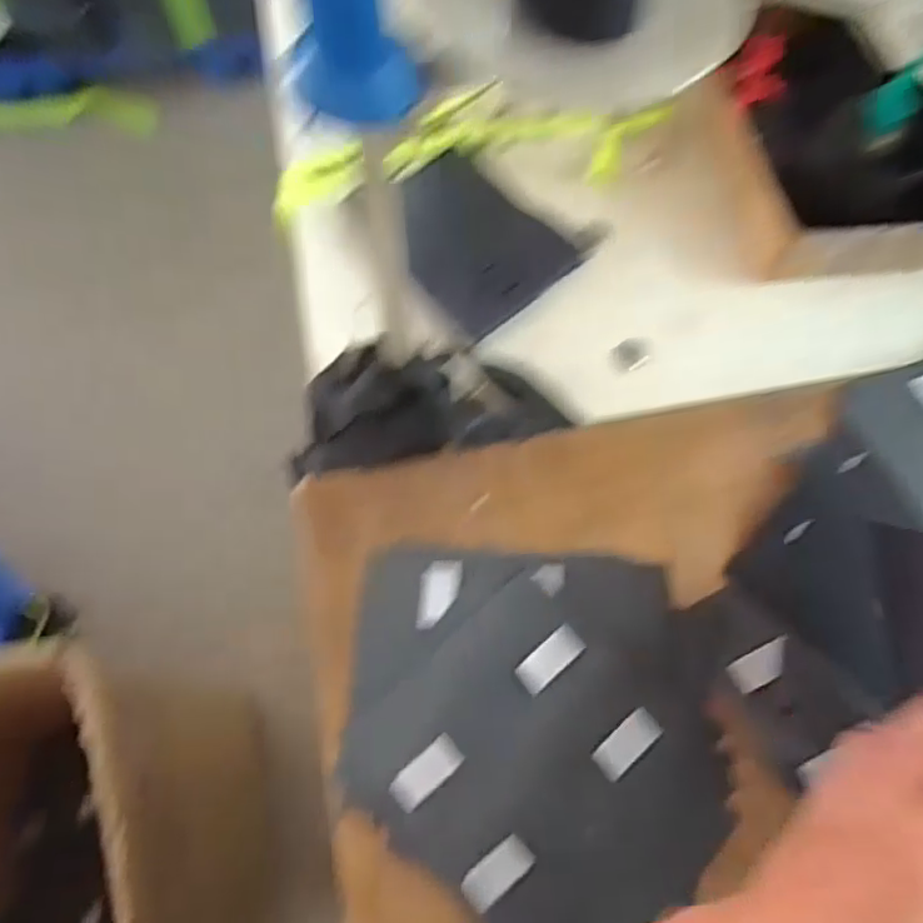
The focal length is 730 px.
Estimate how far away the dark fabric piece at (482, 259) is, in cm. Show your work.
Edges: (411, 175), (530, 305)
Actual size ≈ 14.1 cm
Size in pixels = sqrt((530 - 411)^2 + (305 - 175)^2) = 176 px
Distance = focal length * actual size / size in pixels = 730 * 14.1 / 176 = 58.5 cm
